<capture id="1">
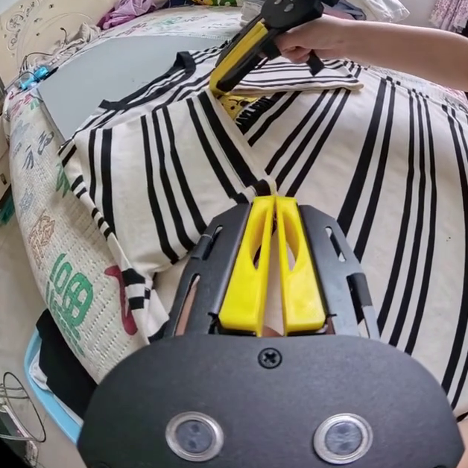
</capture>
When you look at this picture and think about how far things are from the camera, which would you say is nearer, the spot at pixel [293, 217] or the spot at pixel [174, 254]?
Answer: spot at pixel [293, 217]
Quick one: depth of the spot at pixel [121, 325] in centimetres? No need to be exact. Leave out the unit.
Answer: 19
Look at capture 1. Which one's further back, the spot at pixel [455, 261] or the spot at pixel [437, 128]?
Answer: spot at pixel [437, 128]
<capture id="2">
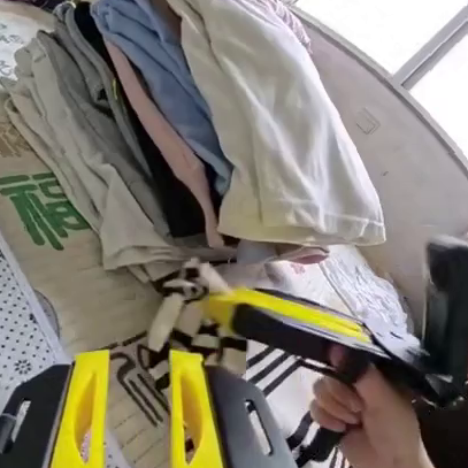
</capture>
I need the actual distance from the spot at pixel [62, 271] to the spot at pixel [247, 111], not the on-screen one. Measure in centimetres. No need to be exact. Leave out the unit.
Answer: 23
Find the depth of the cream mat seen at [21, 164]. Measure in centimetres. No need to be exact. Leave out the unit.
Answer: 33
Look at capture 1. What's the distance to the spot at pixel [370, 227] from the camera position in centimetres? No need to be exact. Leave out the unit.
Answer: 18
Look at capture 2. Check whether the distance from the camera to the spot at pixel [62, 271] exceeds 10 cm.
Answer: yes
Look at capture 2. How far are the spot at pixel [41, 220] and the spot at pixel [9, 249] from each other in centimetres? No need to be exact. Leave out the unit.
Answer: 6
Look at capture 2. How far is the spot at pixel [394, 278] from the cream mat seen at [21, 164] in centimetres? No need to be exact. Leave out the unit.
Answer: 144
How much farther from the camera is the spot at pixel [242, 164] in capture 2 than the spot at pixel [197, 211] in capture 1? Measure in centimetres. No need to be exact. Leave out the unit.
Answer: 10
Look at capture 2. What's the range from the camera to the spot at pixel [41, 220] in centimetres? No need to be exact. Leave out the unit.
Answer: 29
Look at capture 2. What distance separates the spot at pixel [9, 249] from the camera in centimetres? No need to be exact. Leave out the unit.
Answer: 24
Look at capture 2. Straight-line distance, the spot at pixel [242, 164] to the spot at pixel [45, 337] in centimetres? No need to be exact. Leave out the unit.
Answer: 22
